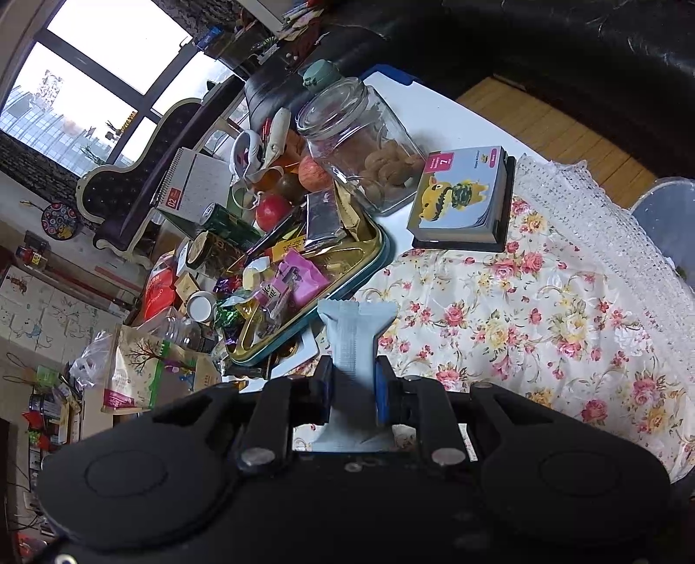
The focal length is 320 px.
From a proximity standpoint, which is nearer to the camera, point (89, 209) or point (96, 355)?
point (96, 355)

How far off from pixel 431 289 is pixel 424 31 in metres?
0.812

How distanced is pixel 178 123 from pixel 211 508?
8.932 ft

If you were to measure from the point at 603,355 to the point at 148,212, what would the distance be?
8.277 ft

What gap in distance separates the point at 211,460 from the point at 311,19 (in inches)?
61.72

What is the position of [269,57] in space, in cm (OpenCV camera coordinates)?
(-45.9, -120.4, 136.5)

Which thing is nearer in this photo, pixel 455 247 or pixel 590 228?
pixel 590 228

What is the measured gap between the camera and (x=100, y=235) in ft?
6.121

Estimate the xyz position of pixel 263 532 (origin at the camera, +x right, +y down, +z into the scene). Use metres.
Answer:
(-0.014, 0.038, 0.037)

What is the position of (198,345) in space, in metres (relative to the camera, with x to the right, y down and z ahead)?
(-0.302, 0.116, 0.564)

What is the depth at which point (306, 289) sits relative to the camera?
44.1 centimetres

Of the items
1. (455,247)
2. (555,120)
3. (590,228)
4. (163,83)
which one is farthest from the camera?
(163,83)

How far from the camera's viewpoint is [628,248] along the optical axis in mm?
248

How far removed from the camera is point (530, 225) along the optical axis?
0.335 m

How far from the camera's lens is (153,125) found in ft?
6.789

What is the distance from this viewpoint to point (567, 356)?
0.855 ft

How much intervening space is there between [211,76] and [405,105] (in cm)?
222.0

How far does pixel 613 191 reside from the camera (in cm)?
53.5

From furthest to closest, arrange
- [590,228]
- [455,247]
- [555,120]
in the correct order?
[555,120], [455,247], [590,228]

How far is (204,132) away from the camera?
73.10 inches

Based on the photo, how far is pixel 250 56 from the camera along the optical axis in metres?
1.555

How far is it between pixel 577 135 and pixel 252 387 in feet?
3.052
